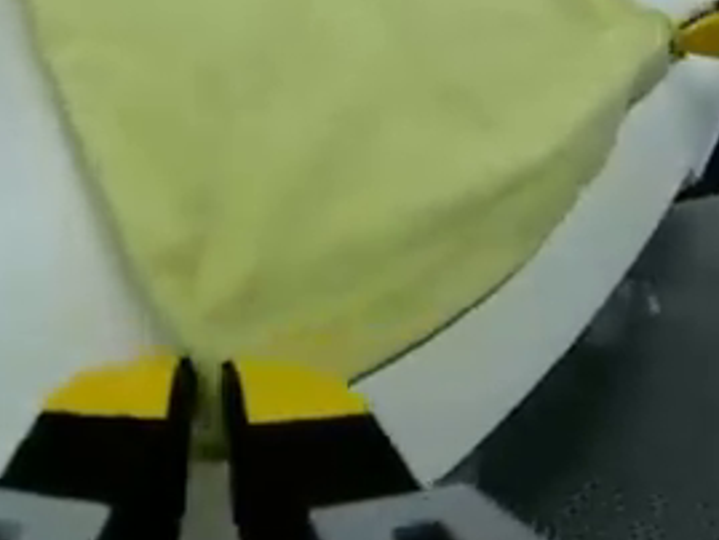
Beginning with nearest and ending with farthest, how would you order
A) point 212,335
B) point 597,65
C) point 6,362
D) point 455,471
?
point 6,362
point 212,335
point 455,471
point 597,65

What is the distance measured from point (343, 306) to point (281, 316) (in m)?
0.02

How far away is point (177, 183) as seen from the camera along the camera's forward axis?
0.14 meters

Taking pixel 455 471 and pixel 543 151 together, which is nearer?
pixel 455 471

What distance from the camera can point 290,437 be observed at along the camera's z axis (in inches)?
3.56

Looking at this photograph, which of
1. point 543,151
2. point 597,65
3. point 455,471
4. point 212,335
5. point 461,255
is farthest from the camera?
point 597,65

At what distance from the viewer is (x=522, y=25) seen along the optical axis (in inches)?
9.79

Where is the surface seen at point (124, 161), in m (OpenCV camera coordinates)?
(-0.060, -0.027, 0.134)

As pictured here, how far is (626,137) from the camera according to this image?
0.27m

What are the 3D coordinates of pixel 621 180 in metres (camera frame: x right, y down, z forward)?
(0.128, -0.034, 0.250)

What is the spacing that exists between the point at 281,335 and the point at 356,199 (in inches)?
1.83

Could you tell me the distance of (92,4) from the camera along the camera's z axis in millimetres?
142

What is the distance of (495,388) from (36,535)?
0.14m

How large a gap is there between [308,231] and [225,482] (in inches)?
2.73

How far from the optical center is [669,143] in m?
0.29

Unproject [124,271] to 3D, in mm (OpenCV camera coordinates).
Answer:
(-56, 2, 129)

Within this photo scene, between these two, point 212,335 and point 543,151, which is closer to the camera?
point 212,335

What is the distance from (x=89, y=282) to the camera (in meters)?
0.12

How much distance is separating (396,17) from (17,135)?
149 mm

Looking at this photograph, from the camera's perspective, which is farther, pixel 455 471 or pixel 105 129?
pixel 455 471

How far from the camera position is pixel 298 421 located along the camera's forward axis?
0.311 feet

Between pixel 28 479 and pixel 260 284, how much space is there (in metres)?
0.08

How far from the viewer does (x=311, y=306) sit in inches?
5.85
